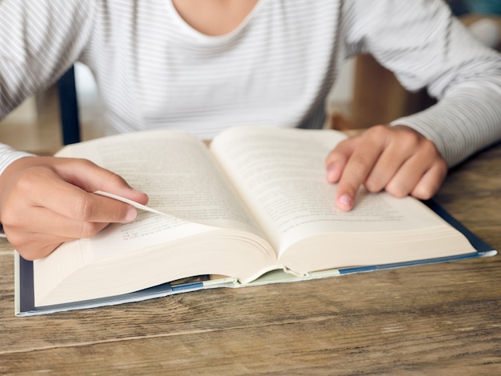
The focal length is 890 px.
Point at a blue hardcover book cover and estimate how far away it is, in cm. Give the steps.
Location: (223, 281)
Edge pixels: (19, 301), (487, 245)
Span in the image = √((487 − 19)² + (301 − 245)²) = 471 px
True span ≈ 31.2 cm
Depth = focal length × true span / span in the image = 890 × 31.2 / 471 = 59.0 cm
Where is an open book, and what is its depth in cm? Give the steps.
Location: (230, 220)
Edge pixels: (19, 258), (490, 249)
Span in the image = √((490 − 19)² + (258 − 249)²) = 471 px
True span ≈ 32.8 cm
Depth = focal length × true span / span in the image = 890 × 32.8 / 471 = 62.0 cm
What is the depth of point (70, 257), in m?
0.576
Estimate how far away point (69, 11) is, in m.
0.827
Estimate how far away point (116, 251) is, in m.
0.570
